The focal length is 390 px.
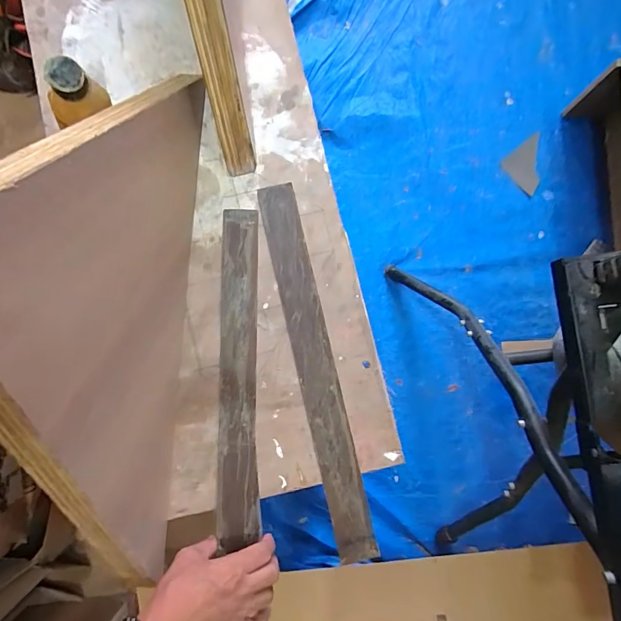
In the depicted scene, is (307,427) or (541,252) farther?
(541,252)

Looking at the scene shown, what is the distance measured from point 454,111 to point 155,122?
99.9 cm

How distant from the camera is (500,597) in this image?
0.809 metres

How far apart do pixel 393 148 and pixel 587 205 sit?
546 millimetres

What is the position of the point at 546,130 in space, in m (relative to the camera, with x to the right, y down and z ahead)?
(0.661, -0.504, 1.099)

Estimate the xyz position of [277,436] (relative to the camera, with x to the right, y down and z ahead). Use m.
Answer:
(-0.039, 0.149, 0.465)

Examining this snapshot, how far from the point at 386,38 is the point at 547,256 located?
0.776m

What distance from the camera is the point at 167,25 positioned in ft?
1.695

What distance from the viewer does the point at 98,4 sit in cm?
52.3

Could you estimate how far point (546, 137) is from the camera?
110.0 cm

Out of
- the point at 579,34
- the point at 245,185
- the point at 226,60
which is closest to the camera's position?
the point at 226,60

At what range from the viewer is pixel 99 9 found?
0.524 metres

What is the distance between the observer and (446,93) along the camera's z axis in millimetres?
1126

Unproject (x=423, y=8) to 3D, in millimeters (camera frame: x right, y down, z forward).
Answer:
(331, -883, 1148)

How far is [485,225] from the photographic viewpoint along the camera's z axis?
107.8cm

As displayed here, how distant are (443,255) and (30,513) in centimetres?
115.8

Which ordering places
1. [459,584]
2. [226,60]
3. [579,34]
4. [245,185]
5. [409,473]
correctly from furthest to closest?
[579,34], [409,473], [459,584], [245,185], [226,60]

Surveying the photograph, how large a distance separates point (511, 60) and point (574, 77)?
18.3cm

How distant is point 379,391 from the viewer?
1.540 feet

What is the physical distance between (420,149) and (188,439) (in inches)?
38.64

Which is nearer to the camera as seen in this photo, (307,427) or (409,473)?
(307,427)

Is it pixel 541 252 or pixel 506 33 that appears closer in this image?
pixel 541 252

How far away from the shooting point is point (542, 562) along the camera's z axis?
778mm
